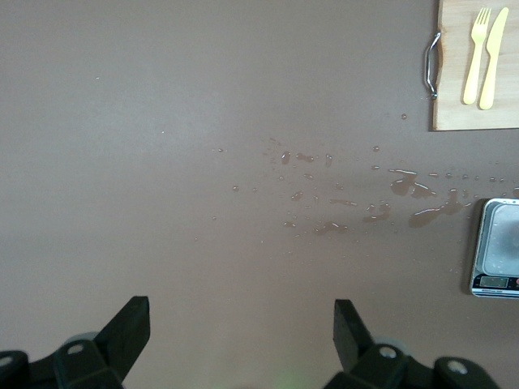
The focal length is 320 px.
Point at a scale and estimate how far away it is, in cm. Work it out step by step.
Position in the image: (496, 258)
Endpoints: (494, 198), (494, 297)
Span in pixels = 297 - 198 = 99 px
Actual span ≈ 20.4 cm
Depth = focal length × actual span / span in pixels = 320 × 20.4 / 99 = 65.9 cm
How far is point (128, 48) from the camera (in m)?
0.580
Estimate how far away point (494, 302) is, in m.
0.659
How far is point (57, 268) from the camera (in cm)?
65.9
